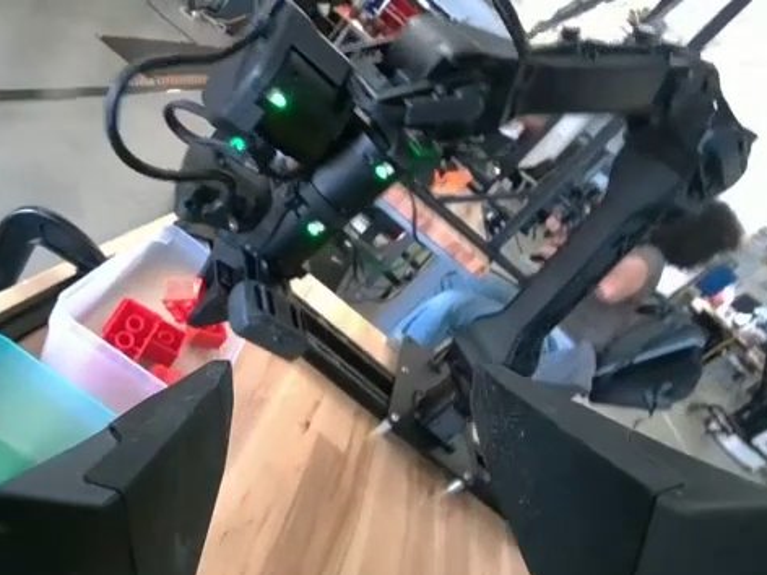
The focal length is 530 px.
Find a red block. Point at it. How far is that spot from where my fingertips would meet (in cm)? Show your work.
Where the fingertips would meet: pixel (362, 389), depth ~ 11.0 cm
Red block: pixel (127, 330), depth ~ 42.1 cm
Ahead = object depth - fingertip depth = 42.1 - 11.0 = 31.1 cm
Right of the fingertips ~ -15.9 cm
Down from the fingertips ~ 0.7 cm
Distance = sqrt(ahead**2 + right**2 + down**2) = sqrt(31.1**2 + (-15.9)**2 + 0.7**2) = 34.9 cm
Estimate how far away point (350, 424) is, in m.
0.567
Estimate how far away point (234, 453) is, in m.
0.439
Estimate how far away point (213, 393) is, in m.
0.088
